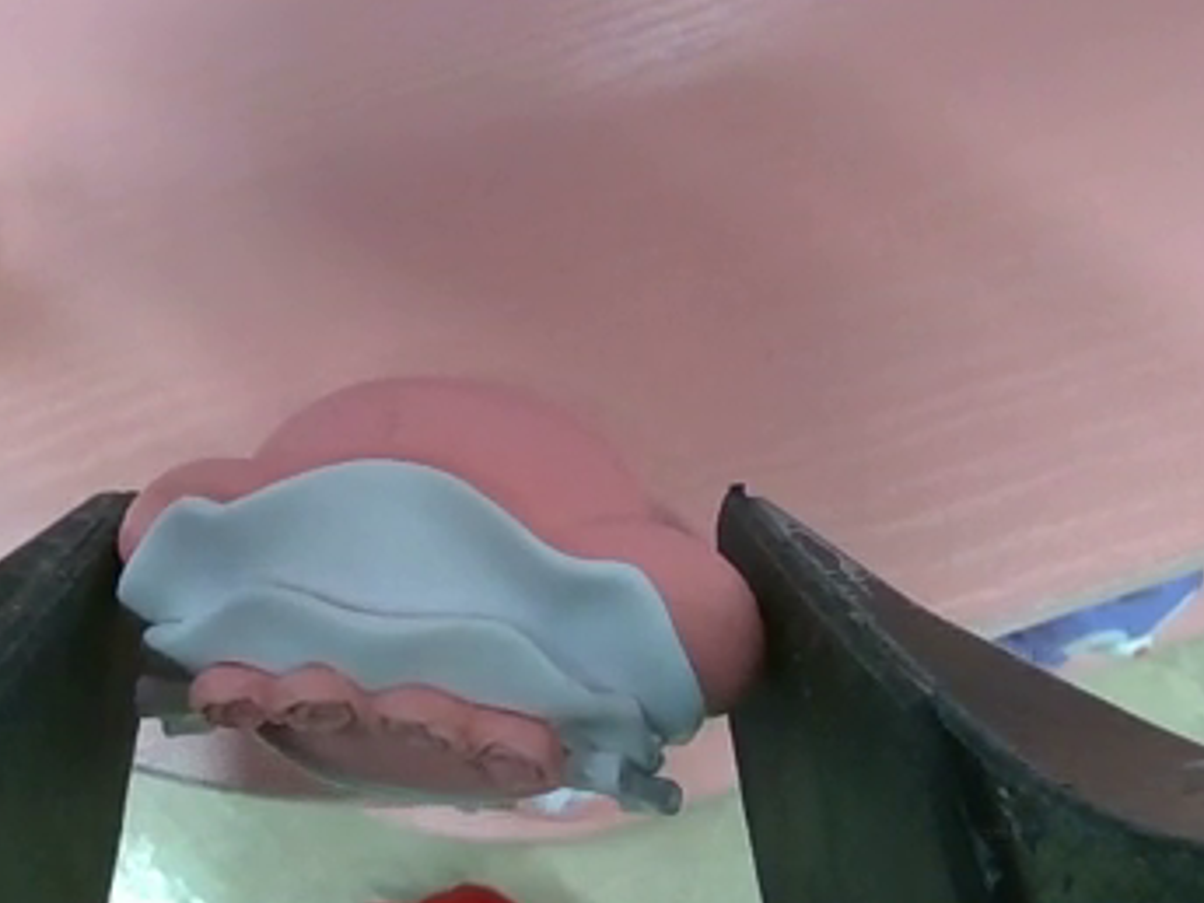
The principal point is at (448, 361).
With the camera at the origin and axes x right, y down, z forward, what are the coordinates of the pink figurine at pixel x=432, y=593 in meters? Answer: (-0.001, 0.019, 0.114)
